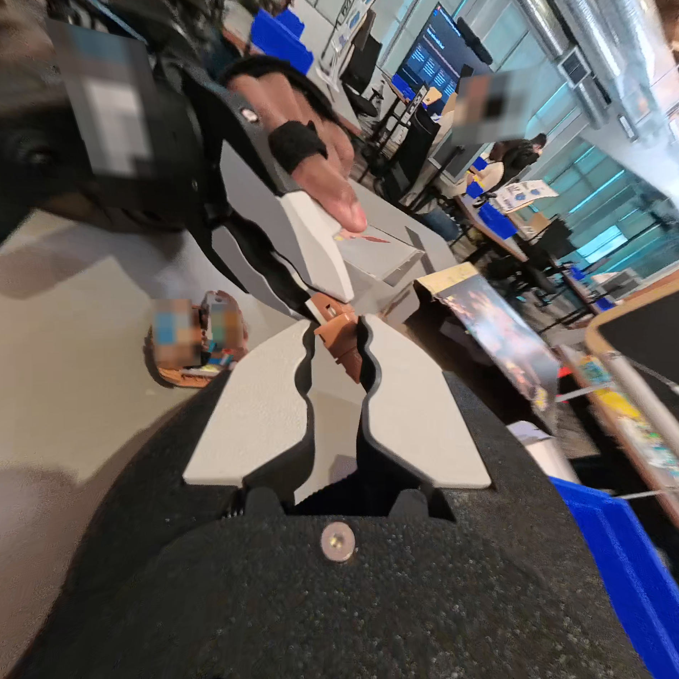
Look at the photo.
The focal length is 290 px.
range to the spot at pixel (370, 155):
165.2 inches.
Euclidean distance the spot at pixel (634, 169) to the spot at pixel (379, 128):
173.5 inches.
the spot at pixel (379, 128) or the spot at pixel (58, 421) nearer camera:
The spot at pixel (58, 421).
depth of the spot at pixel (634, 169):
193.5 inches.
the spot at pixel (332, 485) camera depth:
9.6 inches.
